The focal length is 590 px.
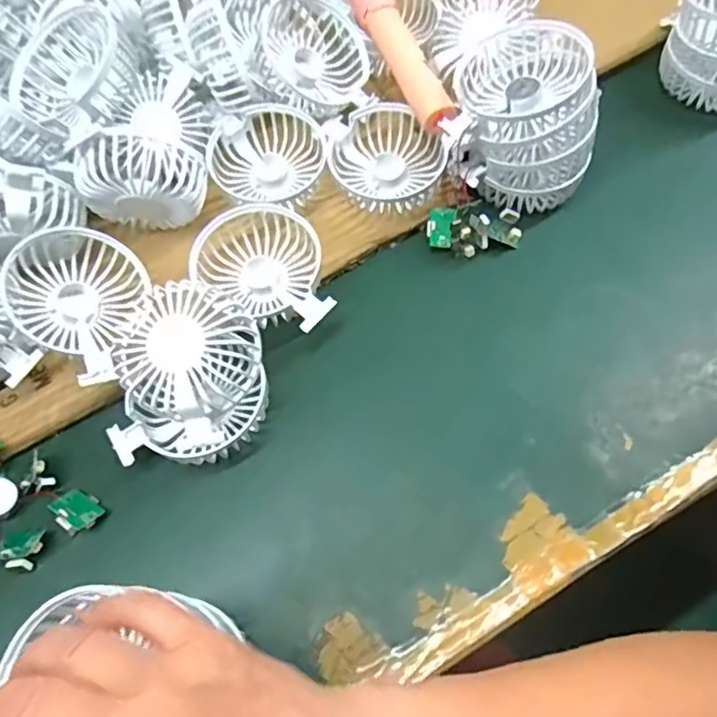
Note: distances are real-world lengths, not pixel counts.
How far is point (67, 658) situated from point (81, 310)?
10.91 inches

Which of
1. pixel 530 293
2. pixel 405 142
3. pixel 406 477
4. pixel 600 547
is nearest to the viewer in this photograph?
pixel 600 547

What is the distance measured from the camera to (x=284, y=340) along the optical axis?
1.372 ft

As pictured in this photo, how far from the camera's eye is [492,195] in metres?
0.456

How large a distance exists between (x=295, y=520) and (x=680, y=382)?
0.266 m

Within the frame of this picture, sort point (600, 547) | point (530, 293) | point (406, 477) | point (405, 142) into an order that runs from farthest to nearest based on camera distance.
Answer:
point (405, 142)
point (530, 293)
point (406, 477)
point (600, 547)

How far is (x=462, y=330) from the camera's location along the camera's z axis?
42.4 centimetres

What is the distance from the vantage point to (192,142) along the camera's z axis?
0.451 m

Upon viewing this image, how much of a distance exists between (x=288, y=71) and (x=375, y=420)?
0.279m

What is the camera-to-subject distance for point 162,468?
0.379 metres

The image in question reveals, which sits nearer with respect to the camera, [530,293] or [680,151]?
[530,293]

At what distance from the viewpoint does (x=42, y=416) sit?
405 mm

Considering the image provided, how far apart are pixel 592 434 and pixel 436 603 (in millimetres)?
144

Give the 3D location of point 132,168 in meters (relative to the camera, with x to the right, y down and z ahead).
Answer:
(-0.151, -0.127, 0.397)

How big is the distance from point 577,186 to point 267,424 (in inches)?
11.58

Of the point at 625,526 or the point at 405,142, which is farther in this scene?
the point at 405,142

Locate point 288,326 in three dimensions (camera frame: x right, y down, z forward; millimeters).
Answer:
(-49, -23, 418)

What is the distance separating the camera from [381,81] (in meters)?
0.526

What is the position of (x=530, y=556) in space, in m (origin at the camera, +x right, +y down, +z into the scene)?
(0.100, 0.115, 0.346)

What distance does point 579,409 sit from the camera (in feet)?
1.268

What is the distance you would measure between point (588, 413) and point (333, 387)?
169mm

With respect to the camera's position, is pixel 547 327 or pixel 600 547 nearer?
pixel 600 547

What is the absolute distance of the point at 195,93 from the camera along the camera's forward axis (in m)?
0.462
